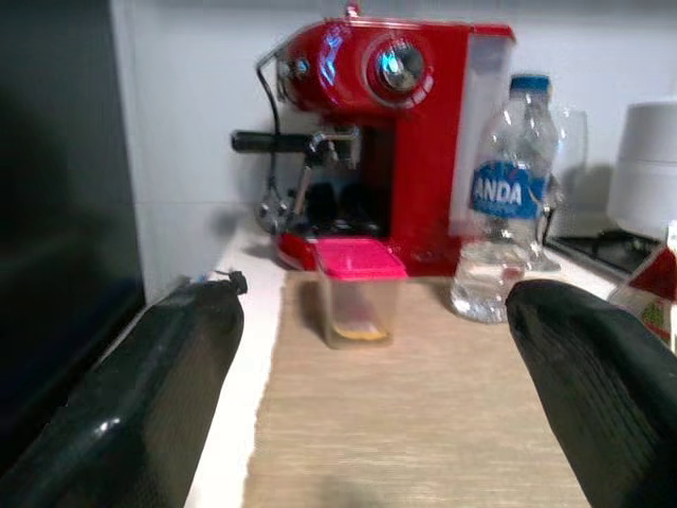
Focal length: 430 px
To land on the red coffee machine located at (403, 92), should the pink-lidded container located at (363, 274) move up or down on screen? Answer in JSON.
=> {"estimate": "up"}
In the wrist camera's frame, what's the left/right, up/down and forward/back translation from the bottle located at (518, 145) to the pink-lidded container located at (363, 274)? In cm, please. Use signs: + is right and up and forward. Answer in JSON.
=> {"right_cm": -11.8, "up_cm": -9.7, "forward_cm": -2.0}
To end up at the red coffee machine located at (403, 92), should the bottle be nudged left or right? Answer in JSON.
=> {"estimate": "left"}
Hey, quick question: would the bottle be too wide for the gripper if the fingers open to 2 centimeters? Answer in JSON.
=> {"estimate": true}
